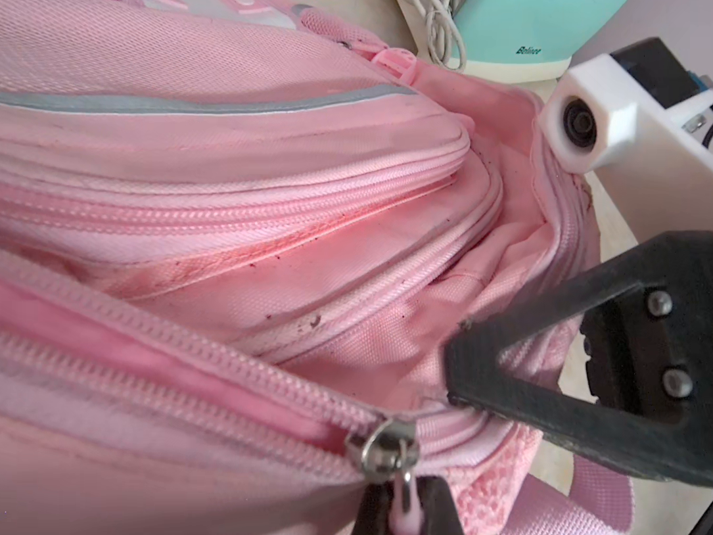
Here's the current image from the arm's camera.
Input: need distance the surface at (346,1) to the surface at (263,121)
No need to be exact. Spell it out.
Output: Forty-one centimetres
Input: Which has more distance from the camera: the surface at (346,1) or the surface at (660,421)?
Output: The surface at (346,1)
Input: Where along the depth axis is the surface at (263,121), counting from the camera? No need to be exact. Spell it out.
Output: Sixteen centimetres
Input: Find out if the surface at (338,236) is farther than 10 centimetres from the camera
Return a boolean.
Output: True
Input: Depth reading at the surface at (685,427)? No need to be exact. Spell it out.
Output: Eleven centimetres
